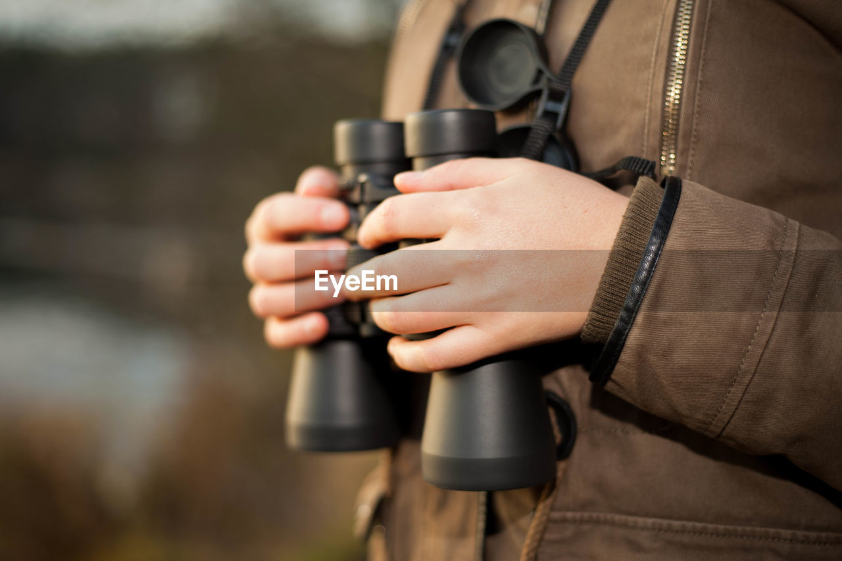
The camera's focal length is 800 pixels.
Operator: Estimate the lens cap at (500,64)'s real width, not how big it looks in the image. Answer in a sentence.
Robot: The width of the lens cap at (500,64) is 0.046 m.
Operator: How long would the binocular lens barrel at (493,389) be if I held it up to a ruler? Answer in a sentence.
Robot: The real-world length of the binocular lens barrel at (493,389) comes to approximately 0.169 m.
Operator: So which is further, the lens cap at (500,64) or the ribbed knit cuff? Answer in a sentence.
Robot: Of the pair the lens cap at (500,64) and the ribbed knit cuff, the one farther out is the lens cap.
